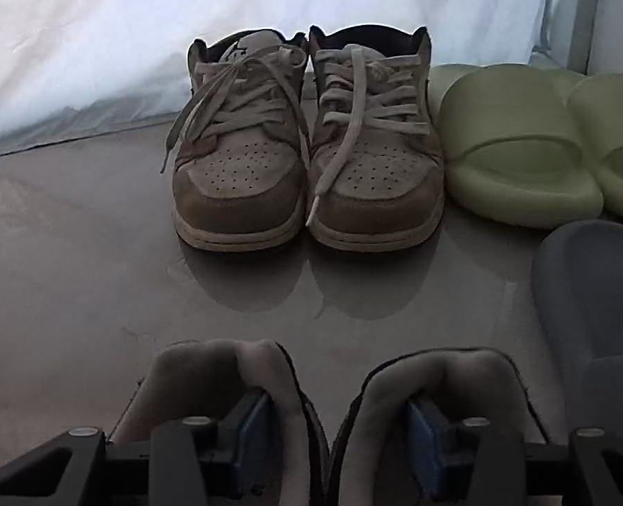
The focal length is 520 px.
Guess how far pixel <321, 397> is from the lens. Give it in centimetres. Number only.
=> 25.1
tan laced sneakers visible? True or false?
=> true
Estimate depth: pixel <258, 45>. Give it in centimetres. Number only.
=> 39.1
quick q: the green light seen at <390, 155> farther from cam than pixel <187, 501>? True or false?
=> no green light in this image
